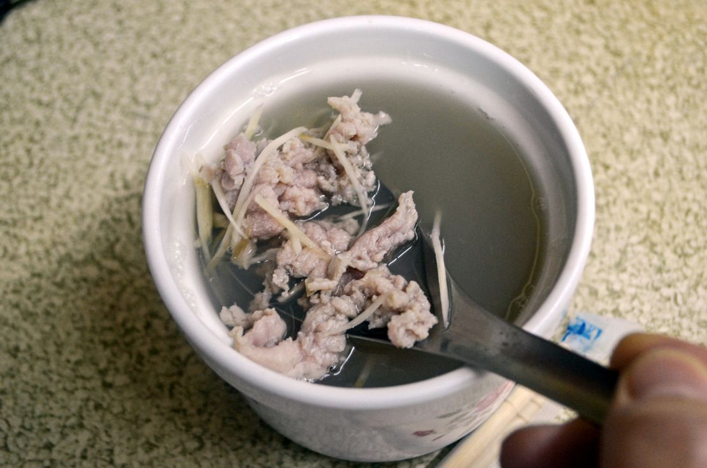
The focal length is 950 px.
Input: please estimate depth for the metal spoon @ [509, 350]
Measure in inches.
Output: 8.5 inches
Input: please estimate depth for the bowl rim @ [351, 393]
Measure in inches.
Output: 8.6 inches
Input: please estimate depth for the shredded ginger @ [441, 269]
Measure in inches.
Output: 10.0 inches
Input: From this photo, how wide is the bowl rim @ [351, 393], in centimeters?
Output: 11.2 centimeters
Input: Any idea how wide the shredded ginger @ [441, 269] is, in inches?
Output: 0.1 inches
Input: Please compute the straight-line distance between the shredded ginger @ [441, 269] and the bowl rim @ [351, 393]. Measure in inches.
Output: 2.0 inches
